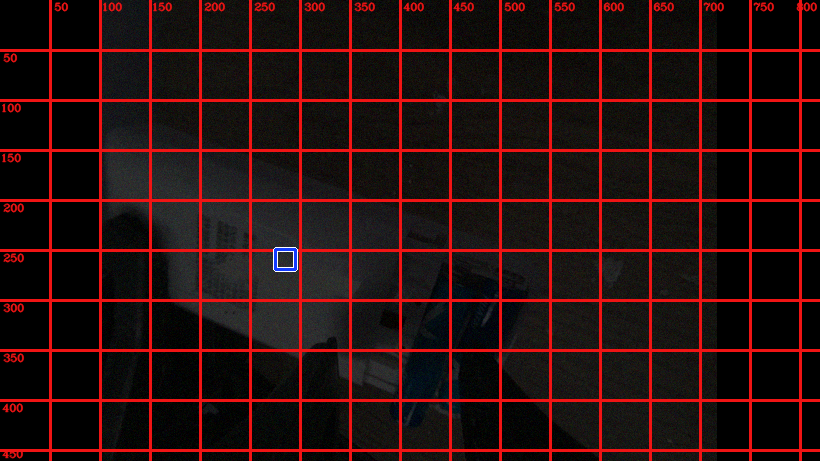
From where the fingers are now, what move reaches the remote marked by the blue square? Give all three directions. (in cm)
left: 3.4; up: 2.2; forward: 1.5
